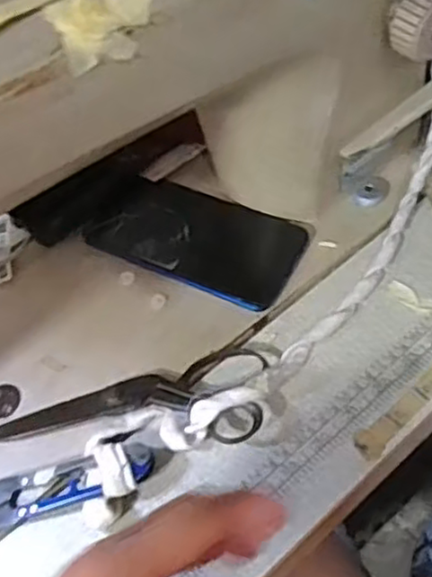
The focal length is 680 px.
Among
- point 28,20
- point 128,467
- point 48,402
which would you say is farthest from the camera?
point 48,402

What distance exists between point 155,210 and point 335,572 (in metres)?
0.311

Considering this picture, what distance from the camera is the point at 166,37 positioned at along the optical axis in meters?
0.317

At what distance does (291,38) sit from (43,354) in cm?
25.6

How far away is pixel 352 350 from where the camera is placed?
42.8cm

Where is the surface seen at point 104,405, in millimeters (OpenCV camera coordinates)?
(-68, 71, 429)

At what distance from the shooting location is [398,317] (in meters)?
0.436

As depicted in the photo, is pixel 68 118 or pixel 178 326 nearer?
pixel 68 118

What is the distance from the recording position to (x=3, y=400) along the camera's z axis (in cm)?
45.0

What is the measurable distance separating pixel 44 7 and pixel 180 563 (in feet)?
0.778

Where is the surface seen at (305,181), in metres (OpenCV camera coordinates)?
(0.061, -0.073, 0.458)

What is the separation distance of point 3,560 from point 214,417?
0.137m

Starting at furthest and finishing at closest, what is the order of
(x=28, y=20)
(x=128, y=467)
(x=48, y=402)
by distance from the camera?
(x=48, y=402), (x=128, y=467), (x=28, y=20)

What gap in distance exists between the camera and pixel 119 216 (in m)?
0.511

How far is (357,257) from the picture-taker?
0.470m

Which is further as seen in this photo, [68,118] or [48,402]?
[48,402]

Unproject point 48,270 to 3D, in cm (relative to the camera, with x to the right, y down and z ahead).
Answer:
(-12.0, -1.4, 50.3)

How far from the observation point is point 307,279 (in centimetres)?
46.5

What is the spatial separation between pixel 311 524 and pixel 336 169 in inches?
9.15

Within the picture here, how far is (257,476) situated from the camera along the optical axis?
393mm

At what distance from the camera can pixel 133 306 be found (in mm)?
473

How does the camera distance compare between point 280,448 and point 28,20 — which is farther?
point 280,448

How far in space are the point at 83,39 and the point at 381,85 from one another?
220 millimetres
